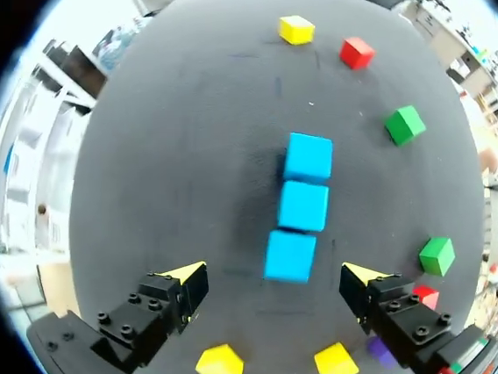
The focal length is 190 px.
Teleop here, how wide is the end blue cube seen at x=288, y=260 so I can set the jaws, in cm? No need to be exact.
It measures about 3 cm.

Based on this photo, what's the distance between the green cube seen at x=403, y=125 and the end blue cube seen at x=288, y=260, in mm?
164 mm

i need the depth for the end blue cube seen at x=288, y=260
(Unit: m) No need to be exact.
0.12 m or so.

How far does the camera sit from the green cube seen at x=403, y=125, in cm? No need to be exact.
Looks like 14 cm.

